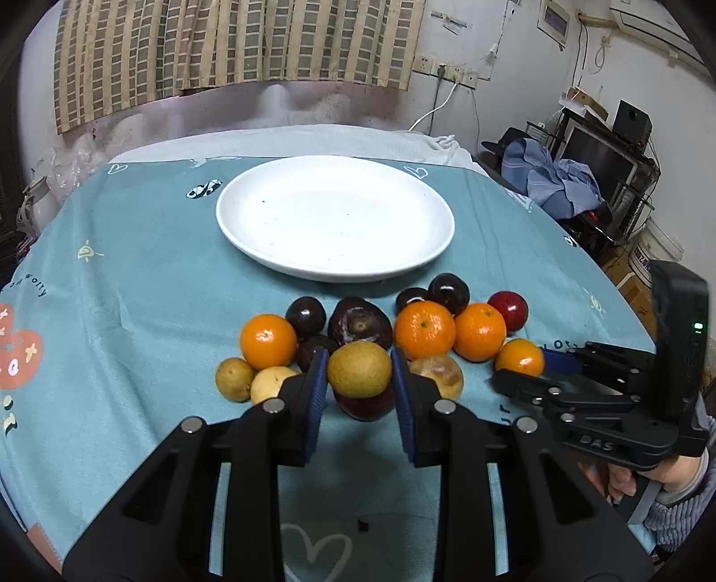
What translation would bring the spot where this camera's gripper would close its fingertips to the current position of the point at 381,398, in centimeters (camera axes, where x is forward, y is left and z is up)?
(1.3, -1.4, -2.9)

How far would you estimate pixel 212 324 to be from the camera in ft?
0.62

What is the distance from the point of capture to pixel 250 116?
858 mm

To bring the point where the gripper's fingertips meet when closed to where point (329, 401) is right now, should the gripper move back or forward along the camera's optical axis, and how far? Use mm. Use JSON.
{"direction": "forward", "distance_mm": 34}

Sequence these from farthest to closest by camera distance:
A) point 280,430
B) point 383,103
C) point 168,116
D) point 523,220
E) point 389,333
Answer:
point 383,103
point 168,116
point 523,220
point 389,333
point 280,430

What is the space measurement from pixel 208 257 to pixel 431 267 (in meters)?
0.22

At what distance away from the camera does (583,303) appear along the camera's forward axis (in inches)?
9.55

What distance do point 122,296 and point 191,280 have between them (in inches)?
2.95

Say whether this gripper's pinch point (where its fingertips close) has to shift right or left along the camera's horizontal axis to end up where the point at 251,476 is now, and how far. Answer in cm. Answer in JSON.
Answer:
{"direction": "left", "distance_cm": 2.4}

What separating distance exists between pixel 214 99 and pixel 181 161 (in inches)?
24.64

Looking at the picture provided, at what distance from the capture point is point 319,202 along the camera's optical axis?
12.72 inches

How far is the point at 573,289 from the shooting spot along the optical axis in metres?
0.26

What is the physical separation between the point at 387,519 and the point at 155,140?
1264 mm

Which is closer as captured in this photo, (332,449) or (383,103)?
(332,449)

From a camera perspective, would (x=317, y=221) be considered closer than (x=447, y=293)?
No

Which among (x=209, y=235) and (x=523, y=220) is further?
(x=523, y=220)

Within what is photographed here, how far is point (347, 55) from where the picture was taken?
68.9cm

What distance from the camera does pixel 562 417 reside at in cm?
10.6

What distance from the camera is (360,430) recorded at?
0.15 m

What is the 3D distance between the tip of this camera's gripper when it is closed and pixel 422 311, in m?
0.07

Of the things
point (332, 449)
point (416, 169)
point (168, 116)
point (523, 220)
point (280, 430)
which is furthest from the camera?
point (168, 116)

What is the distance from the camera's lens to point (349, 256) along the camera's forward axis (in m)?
0.26

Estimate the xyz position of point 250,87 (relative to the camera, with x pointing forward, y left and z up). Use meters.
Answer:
(0.774, 0.396, 0.728)

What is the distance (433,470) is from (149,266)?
29.6 cm

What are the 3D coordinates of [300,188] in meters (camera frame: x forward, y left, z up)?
(0.341, 0.074, 0.125)

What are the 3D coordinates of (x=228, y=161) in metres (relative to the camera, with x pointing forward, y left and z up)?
(0.393, 0.216, 0.206)

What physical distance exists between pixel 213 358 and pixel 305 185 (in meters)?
0.26
